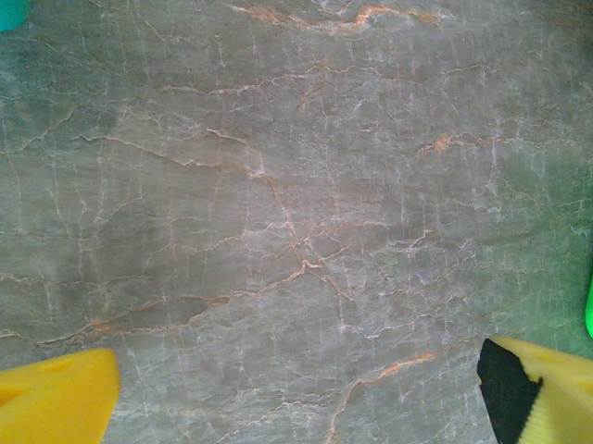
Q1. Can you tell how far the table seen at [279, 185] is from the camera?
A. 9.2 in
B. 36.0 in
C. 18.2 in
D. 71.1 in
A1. A

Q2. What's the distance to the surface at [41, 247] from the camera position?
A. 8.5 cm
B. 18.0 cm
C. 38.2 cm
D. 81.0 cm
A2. B

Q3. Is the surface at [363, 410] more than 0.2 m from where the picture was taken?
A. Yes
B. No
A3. A

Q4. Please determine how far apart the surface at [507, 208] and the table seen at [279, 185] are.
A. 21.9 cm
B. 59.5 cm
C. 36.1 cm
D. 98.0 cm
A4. A

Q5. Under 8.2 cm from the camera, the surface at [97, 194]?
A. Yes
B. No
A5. B

